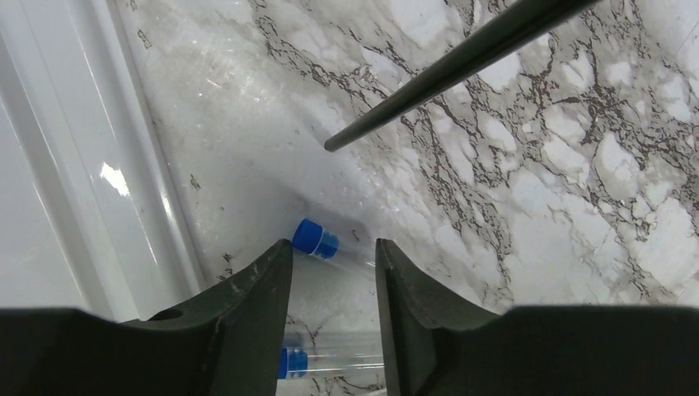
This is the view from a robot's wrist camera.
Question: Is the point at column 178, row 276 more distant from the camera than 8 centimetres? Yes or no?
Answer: Yes

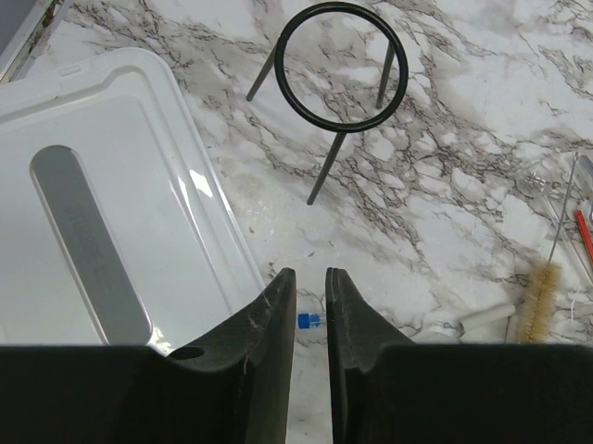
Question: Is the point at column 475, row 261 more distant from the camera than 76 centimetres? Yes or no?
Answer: No

